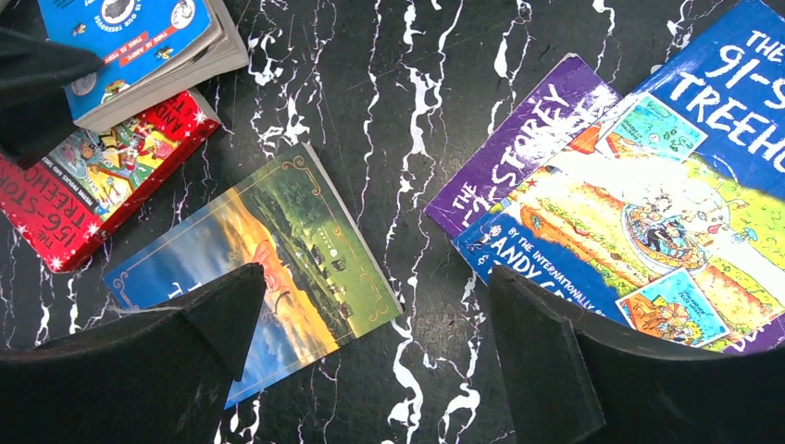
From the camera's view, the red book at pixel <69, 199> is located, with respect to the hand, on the left.
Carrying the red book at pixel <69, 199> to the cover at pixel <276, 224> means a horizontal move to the right in the frame.
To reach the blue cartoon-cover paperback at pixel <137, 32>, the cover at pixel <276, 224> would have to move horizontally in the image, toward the left.
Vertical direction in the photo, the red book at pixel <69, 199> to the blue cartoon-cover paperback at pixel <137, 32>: up.
